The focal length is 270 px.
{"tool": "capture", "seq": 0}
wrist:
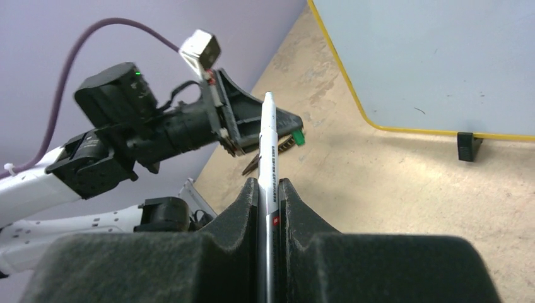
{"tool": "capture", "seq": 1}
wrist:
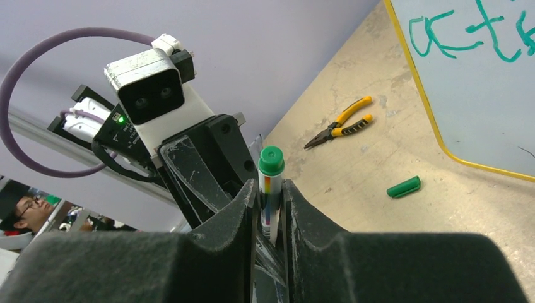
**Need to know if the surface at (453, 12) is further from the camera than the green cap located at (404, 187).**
No

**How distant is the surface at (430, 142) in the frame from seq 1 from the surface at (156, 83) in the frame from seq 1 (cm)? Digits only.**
32.6

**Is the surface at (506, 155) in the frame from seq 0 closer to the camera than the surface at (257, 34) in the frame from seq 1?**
Yes

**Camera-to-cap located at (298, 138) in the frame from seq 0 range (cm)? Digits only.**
33.8

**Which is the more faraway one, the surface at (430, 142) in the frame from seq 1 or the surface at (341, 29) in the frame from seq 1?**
surface at (341, 29) in the frame from seq 1

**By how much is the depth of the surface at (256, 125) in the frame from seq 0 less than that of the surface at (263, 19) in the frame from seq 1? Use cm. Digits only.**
32.1

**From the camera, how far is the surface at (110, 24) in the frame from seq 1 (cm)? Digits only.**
59.9

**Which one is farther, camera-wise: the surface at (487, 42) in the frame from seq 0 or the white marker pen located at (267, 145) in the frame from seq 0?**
surface at (487, 42) in the frame from seq 0

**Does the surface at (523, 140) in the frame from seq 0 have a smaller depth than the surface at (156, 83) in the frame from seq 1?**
No

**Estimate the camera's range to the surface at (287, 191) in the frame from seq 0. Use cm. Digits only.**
12.9

